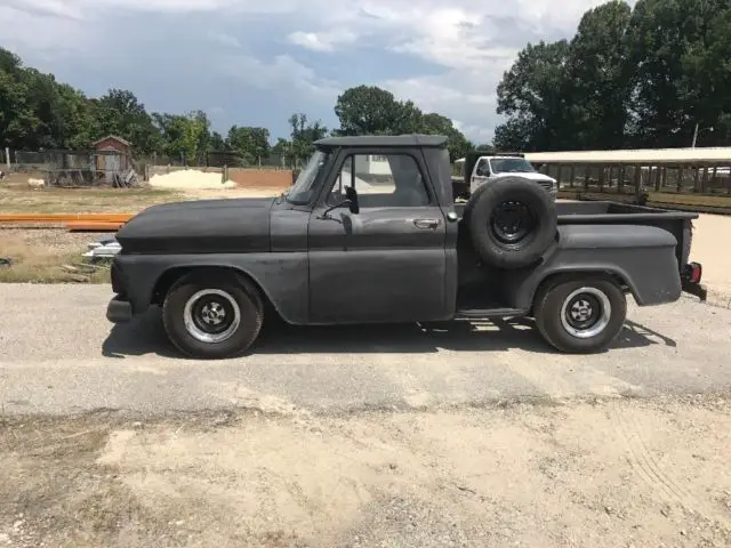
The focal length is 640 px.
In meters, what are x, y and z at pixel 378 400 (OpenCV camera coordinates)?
(0.10, 0.94, 4.79)

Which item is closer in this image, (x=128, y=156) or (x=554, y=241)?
(x=554, y=241)

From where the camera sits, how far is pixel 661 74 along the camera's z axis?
63.5 m

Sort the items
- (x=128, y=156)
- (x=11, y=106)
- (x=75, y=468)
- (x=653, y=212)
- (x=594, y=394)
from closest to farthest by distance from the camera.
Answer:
1. (x=75, y=468)
2. (x=594, y=394)
3. (x=653, y=212)
4. (x=128, y=156)
5. (x=11, y=106)

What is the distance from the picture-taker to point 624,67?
64938 mm

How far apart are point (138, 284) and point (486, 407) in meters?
3.03

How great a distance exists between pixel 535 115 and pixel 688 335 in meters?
75.0

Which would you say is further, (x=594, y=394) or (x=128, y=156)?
(x=128, y=156)

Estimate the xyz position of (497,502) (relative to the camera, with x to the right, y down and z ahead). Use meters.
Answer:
(0.71, 1.23, 3.45)

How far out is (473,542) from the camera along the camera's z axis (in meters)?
3.10

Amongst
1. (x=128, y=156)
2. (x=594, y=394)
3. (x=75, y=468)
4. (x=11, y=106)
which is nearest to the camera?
(x=75, y=468)

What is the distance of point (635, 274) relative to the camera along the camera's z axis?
19.0 ft

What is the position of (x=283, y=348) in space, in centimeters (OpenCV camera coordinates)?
(-75, 69, 596)

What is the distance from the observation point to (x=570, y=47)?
71000mm

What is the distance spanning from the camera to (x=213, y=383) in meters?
5.05

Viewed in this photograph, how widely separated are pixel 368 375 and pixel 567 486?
2.05 m

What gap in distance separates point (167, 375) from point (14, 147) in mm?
69716

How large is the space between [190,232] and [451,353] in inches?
100

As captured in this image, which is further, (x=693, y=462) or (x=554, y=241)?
(x=554, y=241)

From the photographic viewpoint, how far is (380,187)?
5613 millimetres

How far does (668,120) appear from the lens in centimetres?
6275

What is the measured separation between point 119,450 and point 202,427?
54 centimetres

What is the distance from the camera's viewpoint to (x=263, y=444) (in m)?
4.05
